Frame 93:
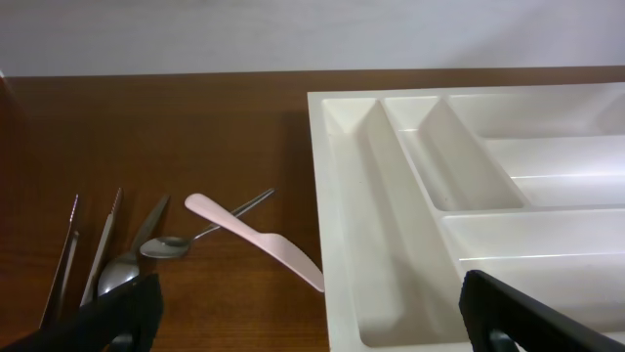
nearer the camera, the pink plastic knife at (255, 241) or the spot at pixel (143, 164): the pink plastic knife at (255, 241)
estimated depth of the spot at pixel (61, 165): 38.8 cm
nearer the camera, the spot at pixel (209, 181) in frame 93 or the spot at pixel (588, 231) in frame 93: the spot at pixel (588, 231) in frame 93
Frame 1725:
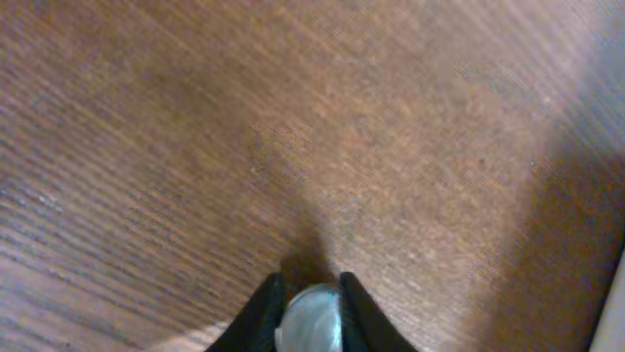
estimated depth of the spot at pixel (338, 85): 10.7 cm
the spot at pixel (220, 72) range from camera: 9.5 cm
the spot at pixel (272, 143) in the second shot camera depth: 10.0 cm
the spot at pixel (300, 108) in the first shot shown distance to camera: 49.2 cm
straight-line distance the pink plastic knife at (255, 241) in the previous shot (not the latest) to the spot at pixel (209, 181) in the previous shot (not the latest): 10.9 cm
